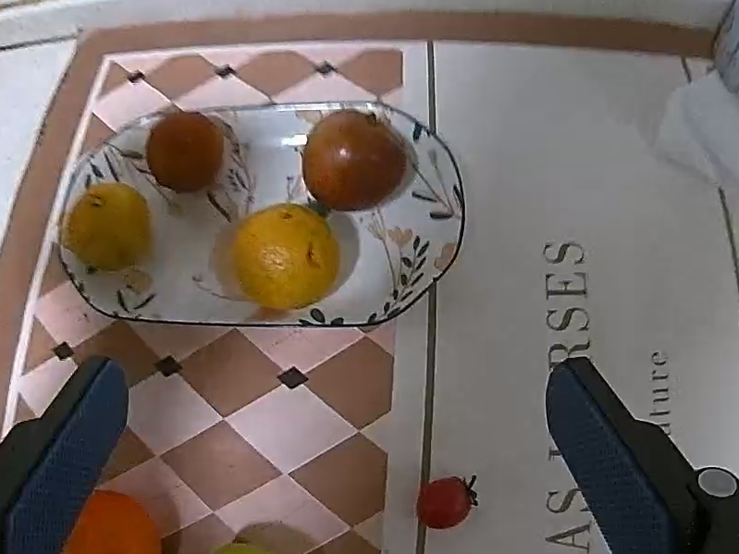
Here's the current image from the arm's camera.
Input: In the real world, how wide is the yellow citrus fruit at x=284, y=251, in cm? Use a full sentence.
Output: The real width of the yellow citrus fruit at x=284, y=251 is roughly 6.0 cm.
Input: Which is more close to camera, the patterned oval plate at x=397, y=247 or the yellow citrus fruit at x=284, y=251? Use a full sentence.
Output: Between the patterned oval plate at x=397, y=247 and the yellow citrus fruit at x=284, y=251, the one closer to the camera is the yellow citrus fruit.
